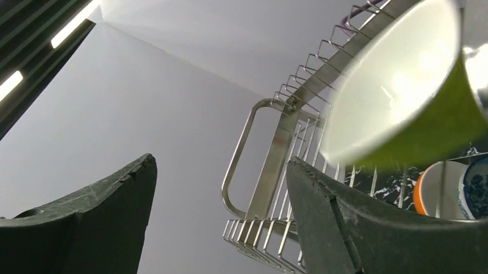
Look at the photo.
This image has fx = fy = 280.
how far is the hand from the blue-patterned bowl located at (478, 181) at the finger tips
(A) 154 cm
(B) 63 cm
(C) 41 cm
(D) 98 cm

C

